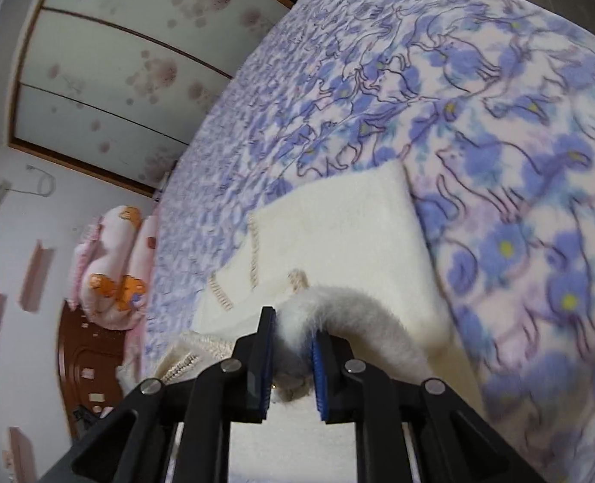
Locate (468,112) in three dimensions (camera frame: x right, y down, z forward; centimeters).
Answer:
(17.1, -12.9, 19.9)

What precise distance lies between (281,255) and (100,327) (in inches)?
61.80

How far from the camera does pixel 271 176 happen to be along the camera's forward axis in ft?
1.486

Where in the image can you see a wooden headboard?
[84,363]

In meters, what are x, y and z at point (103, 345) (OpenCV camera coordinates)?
(-1.177, 0.629, 1.191)

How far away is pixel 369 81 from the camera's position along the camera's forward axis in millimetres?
338

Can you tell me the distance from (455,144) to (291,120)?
0.346m

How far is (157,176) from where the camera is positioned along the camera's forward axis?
221.3 centimetres

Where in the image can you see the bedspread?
[484,122]

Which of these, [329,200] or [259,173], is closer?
[329,200]

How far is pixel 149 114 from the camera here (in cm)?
169.0

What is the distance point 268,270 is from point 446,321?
0.856 ft

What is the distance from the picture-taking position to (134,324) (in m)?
1.250

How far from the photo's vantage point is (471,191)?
0.624 feet

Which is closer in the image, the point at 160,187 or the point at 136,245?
the point at 136,245

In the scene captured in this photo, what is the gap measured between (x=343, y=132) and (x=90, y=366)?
170.1 centimetres

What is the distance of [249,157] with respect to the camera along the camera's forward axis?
1.935 ft

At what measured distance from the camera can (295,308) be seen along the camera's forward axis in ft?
0.373

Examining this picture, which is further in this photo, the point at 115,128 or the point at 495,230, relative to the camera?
the point at 115,128
